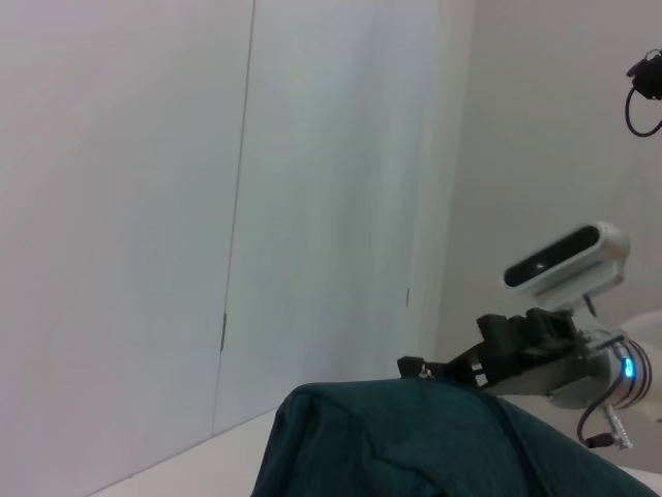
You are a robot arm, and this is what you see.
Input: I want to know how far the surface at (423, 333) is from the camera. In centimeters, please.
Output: 145.4 centimeters
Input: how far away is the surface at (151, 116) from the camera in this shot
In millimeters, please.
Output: 554 millimeters
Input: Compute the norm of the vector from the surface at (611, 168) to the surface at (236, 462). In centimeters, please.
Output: 110.7 centimeters
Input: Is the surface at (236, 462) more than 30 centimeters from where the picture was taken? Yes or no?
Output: yes
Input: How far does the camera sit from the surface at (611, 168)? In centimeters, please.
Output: 139.7 centimeters
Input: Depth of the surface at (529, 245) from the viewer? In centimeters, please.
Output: 147.2 centimeters
